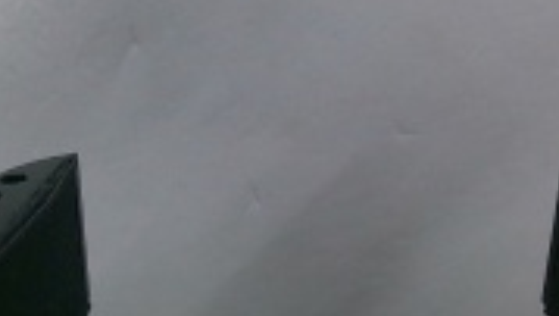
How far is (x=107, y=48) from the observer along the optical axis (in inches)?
7.50

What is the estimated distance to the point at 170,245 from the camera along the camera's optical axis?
0.729 ft

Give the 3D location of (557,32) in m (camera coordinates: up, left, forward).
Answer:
(0.040, -0.089, 0.222)

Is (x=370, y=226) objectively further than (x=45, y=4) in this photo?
Yes

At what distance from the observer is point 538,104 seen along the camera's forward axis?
231 mm

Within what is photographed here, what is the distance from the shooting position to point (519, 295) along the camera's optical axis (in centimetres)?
25.9

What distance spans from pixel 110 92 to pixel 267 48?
0.05 metres

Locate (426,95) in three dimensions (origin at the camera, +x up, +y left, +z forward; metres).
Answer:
(0.020, -0.047, 0.221)

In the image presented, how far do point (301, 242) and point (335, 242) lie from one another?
0.040ft

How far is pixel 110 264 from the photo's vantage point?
0.727 feet

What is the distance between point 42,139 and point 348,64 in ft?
0.31

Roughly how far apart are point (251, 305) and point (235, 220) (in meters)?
0.03

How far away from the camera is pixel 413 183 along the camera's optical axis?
232 mm

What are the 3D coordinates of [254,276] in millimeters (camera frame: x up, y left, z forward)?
(-41, 9, 233)

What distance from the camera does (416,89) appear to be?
0.22 m

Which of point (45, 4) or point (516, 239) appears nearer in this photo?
point (45, 4)

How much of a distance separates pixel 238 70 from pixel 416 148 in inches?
2.64

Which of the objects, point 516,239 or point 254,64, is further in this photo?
point 516,239

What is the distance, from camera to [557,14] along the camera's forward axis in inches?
8.65

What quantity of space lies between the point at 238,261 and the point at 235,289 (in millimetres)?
11

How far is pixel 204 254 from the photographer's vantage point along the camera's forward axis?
226 mm
